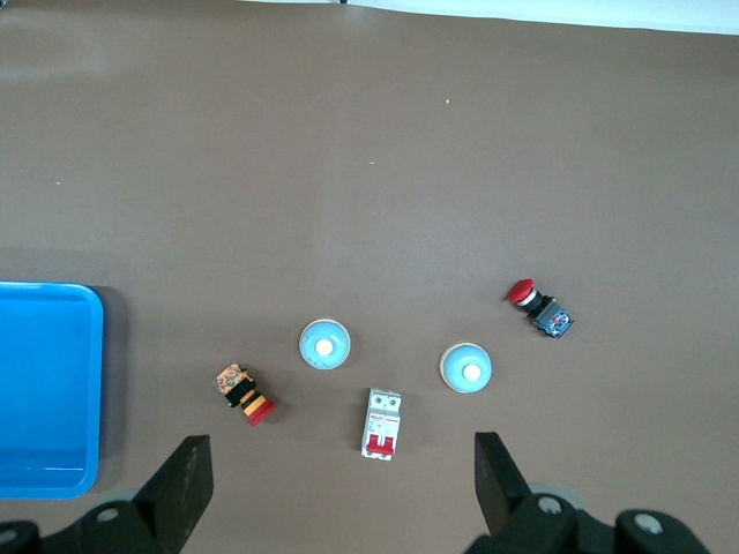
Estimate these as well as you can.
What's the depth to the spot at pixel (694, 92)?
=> The z-distance from the camera to the spot at pixel (694, 92) is 58.5 cm.
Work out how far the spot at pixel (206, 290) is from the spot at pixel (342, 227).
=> A straight line from the spot at pixel (206, 290) to the spot at pixel (342, 227) would be 19.3 cm long.
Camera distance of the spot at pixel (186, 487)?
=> The distance from the camera to the spot at pixel (186, 487) is 12.9 cm.
